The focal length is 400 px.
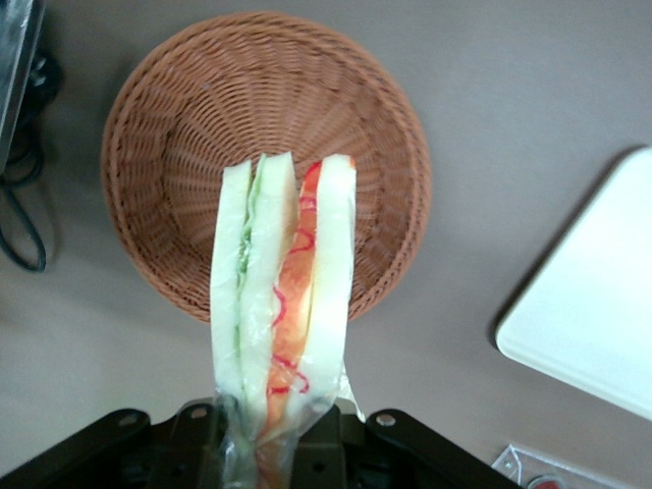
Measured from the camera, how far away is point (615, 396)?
0.496 meters

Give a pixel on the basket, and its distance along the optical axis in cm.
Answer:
[163,131], 36.7 cm

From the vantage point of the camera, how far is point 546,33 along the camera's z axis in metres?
0.348

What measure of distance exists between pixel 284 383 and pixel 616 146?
0.423 meters

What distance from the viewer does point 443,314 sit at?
459 millimetres

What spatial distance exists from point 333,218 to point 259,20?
0.242 meters

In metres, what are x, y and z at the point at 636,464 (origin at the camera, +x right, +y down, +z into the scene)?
(0.420, 0.293, 0.541)

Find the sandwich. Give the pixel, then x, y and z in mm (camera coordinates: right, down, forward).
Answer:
(283, 295), at (-14, 14, 119)

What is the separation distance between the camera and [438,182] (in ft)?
1.315

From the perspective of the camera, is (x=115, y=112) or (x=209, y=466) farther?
(x=115, y=112)

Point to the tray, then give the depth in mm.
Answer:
(595,307), 447 mm

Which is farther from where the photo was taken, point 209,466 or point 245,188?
point 245,188

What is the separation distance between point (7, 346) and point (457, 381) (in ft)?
1.844

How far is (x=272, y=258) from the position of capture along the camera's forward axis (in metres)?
0.125

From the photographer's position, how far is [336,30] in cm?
35.0

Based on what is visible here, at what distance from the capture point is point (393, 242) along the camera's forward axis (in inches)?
14.79

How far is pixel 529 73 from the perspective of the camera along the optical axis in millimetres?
360

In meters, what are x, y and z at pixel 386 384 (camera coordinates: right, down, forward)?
(0.073, 0.170, 0.499)

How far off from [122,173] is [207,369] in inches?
10.33

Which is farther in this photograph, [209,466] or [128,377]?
[128,377]
